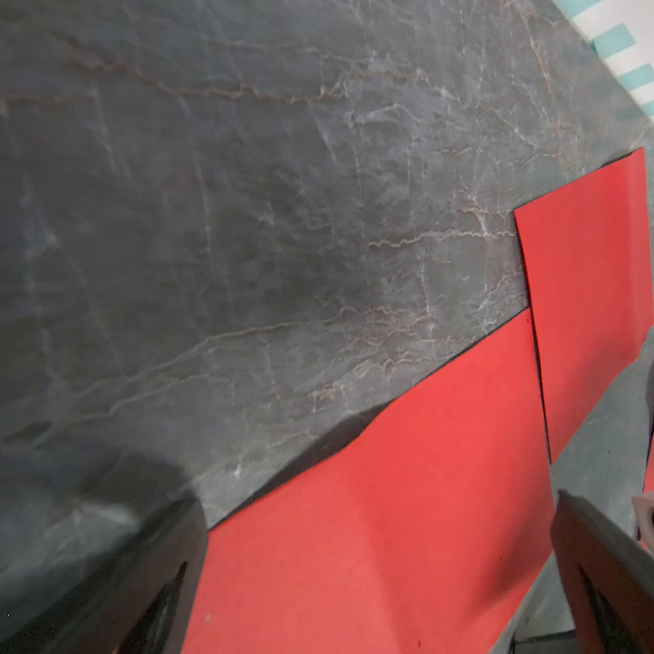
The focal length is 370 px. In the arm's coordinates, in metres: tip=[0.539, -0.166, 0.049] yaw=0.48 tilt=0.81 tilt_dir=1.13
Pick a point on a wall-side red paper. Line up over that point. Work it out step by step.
Wall-side red paper: at (582, 225)
Going straight down, the gripper lands at: (310, 482)
Gap right in the image ≈ 0.191 m
Gap up in the image ≈ 0.103 m
Image right, in the arm's axes = (cos(yaw), sin(yaw)) = (cos(0.48), sin(0.48)) = (0.887, 0.462)
Image up, in the arm's axes = (-sin(yaw), cos(yaw)) = (-0.462, 0.887)
Move = gap right * image right + gap up * image up = 0.191 * (0.887, 0.462) + 0.103 * (-0.462, 0.887) = (0.122, 0.180) m
Target = tip + move = (0.539, -0.166) + (0.122, 0.180) = (0.661, 0.014) m
Length of the move = sqrt(0.122^2 + 0.180^2) = 0.217 m
Lined up already (within 0.02 m)? 0.217 >= 0.02, so no
